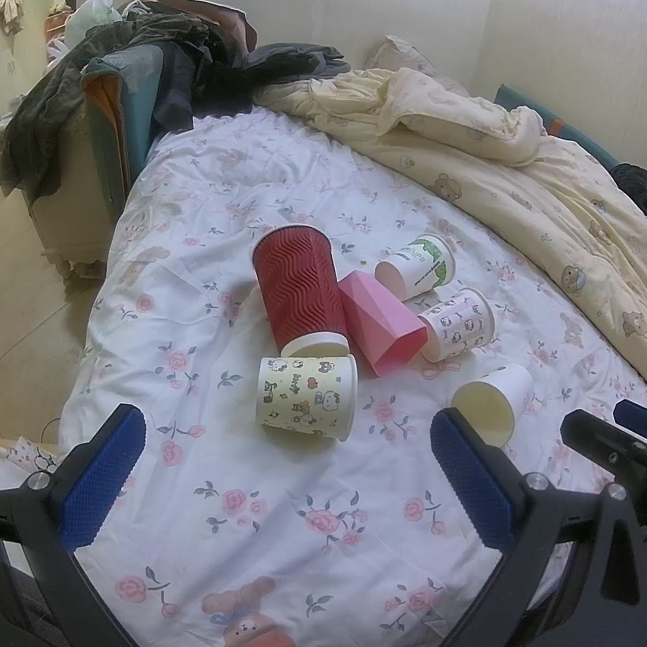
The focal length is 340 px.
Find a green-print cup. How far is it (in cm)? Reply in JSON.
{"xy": [423, 265], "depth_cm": 35.2}
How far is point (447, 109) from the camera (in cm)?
50.4
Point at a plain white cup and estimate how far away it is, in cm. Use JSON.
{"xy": [493, 401], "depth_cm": 24.5}
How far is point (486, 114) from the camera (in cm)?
51.5
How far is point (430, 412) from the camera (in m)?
0.29
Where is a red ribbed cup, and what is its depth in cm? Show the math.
Position in the image: (292, 258)
Edge pixels: (263, 300), (337, 286)
Size in pixels = √((337 - 263)² + (300 - 286)²) = 75 px
Actual size ≈ 6.7 cm
Depth = focal length · actual size / size in pixels = 340 · 6.7 / 75 = 30.4 cm
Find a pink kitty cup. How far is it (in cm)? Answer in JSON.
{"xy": [459, 322], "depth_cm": 30.4}
